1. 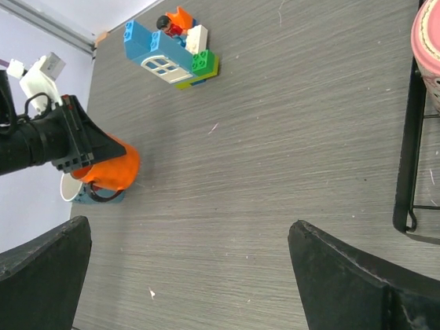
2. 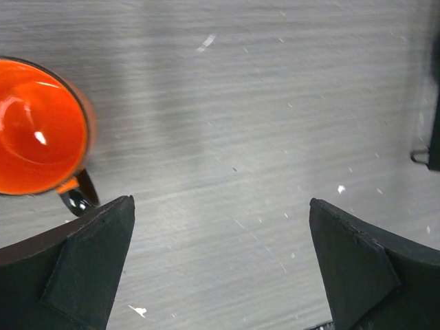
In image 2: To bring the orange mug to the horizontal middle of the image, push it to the right.
